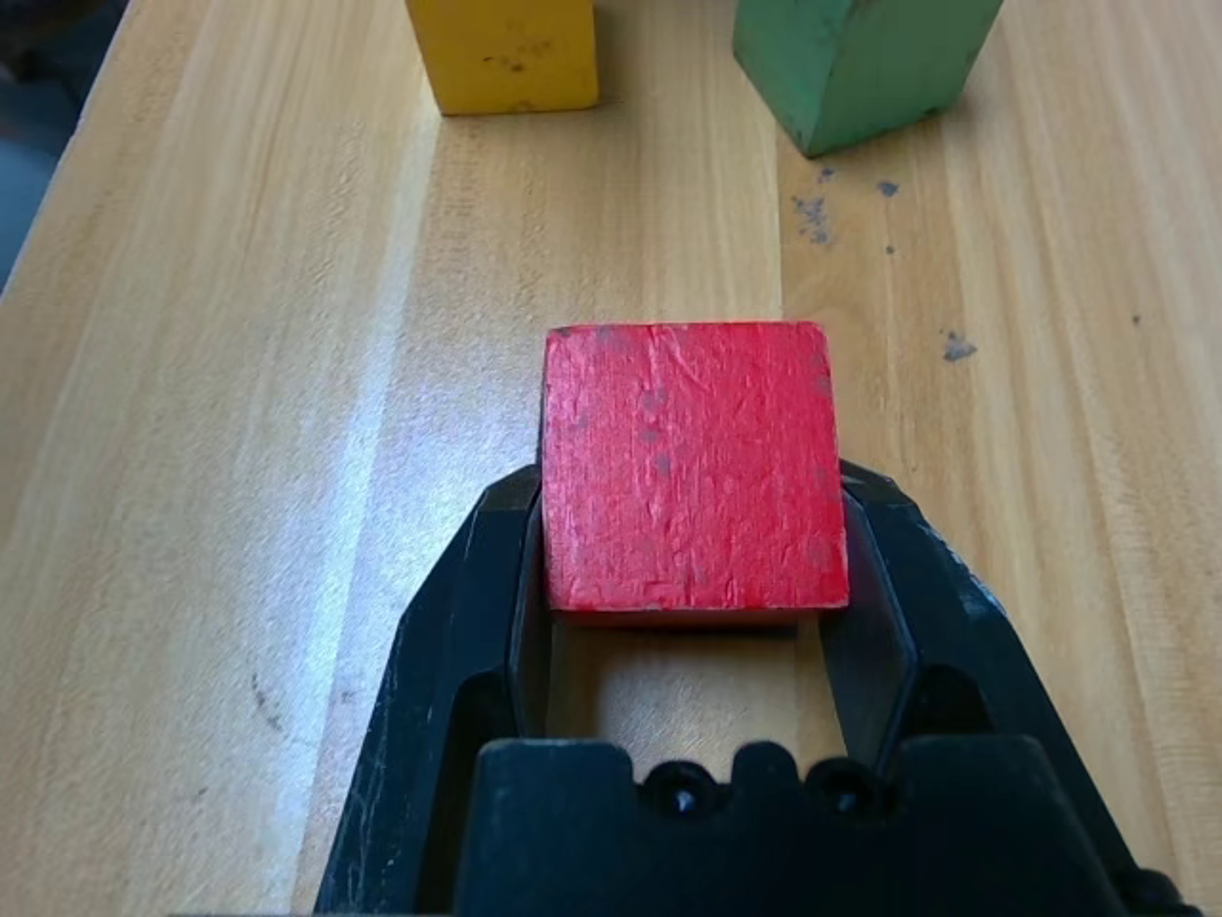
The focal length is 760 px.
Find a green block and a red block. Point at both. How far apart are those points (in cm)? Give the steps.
Green block: at (846, 71), depth ≈ 15.4 cm
Red block: at (694, 511), depth ≈ 10.3 cm
Difference across the image ≈ 9.5 cm
Depth difference = 15.4 − 10.3 = 5.1 cm
Total distance = √(difference across the image² + depth difference²) = √(9.5² + 5.1²) = 10.8 cm
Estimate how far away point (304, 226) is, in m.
0.168
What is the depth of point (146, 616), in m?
0.133
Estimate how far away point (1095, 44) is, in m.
0.187
